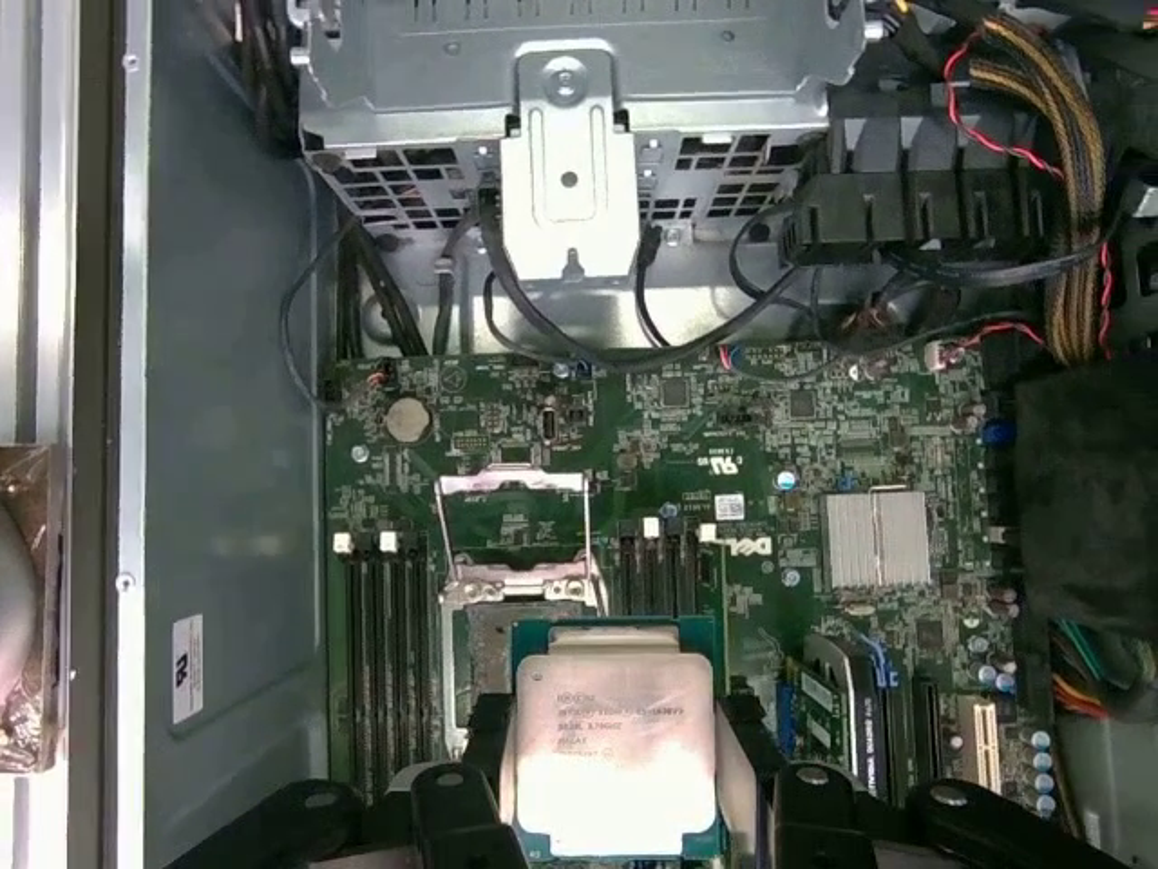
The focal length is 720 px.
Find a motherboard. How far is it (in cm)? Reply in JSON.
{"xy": [798, 502], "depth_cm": 32.3}
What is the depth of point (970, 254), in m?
0.27
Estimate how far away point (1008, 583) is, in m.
0.32
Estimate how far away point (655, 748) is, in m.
0.15
